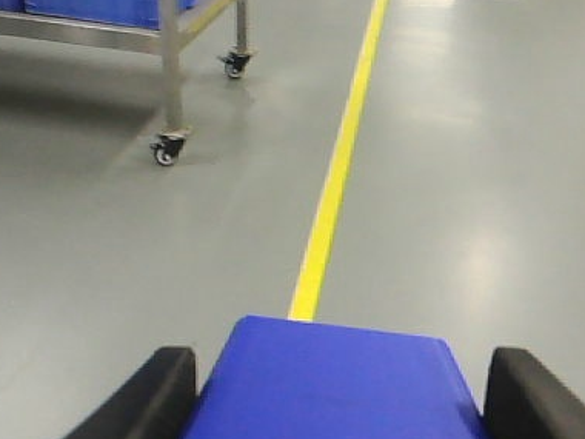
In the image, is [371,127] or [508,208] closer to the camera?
[508,208]

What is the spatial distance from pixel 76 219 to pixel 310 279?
64.5 centimetres

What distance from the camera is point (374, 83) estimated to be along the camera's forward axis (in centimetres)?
289.2

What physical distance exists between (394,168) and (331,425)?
2238 millimetres

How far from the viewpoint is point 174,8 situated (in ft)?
6.764

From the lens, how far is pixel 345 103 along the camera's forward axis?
8.905 feet

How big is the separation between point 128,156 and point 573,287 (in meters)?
1.322

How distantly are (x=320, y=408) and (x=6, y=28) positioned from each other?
2282 millimetres

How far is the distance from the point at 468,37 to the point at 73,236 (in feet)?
7.070

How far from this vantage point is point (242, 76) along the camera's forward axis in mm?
2893

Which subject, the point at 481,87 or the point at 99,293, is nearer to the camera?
the point at 99,293

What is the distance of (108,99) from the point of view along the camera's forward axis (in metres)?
2.659

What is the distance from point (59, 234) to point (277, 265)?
1.822ft

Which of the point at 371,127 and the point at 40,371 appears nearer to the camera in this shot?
the point at 40,371

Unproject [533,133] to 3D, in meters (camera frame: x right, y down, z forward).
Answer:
(0.827, -0.297, 2.569)

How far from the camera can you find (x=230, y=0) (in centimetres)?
256.0

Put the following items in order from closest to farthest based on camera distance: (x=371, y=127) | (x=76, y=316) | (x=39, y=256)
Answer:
(x=76, y=316) → (x=39, y=256) → (x=371, y=127)

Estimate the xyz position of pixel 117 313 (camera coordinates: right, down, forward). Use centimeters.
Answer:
(-37.9, 20.5, 170.3)

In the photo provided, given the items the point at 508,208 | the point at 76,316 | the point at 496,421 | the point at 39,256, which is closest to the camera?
the point at 496,421

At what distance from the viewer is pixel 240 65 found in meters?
2.865

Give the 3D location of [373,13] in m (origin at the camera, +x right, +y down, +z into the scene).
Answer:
(0.389, -0.993, 3.639)

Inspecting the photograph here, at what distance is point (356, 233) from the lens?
2.006 meters

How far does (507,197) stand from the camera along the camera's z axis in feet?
7.182
